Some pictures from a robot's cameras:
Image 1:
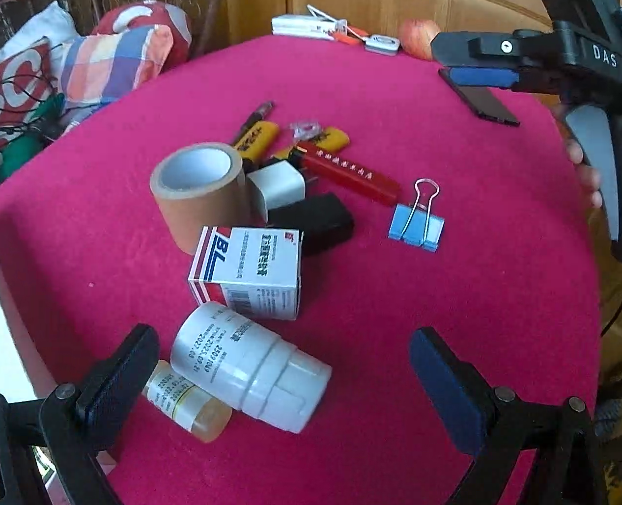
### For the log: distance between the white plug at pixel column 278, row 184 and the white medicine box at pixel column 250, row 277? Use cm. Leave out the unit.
7.0

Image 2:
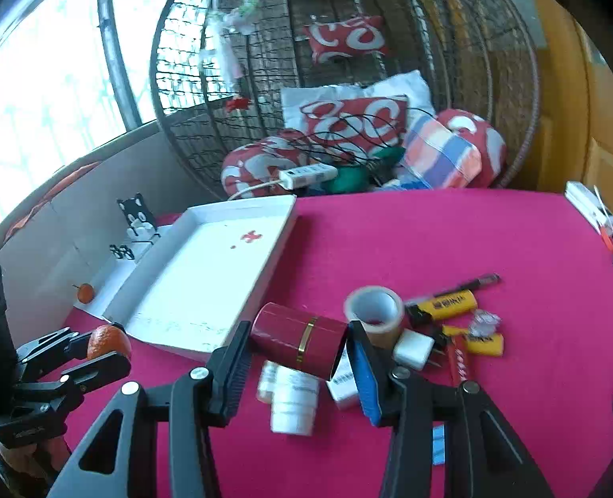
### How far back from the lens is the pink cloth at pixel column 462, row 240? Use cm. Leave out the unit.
29.8

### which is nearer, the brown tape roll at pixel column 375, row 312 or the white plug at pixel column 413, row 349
white plug

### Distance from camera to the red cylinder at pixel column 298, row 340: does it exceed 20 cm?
no

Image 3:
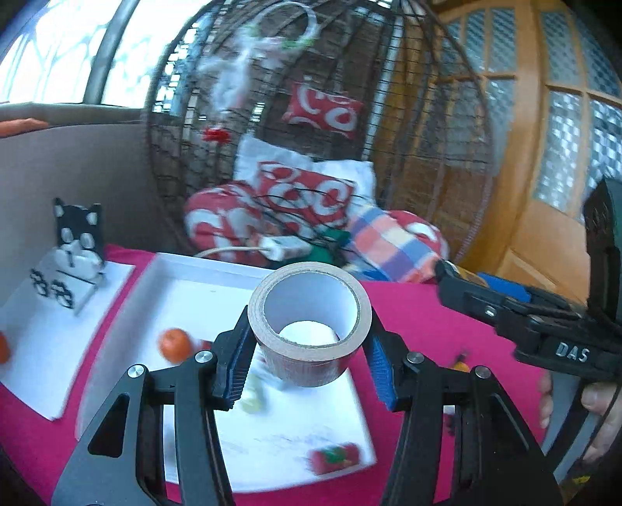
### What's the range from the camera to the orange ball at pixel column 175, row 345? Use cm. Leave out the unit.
21.0

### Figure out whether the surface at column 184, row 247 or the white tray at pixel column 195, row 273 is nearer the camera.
white tray at pixel column 195, row 273

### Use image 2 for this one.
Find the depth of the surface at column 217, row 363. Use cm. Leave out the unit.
8.2

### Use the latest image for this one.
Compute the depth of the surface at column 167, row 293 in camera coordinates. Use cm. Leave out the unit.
30.6

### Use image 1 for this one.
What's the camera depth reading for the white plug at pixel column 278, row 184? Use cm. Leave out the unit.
17.4

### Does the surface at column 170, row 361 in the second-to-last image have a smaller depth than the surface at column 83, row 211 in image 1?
no

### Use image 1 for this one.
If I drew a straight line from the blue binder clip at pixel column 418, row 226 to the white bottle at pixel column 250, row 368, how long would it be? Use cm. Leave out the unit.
12.9

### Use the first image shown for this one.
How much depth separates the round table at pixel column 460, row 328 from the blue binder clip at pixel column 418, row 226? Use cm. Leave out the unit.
2.9

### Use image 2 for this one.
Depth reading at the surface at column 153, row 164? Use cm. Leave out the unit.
64.2

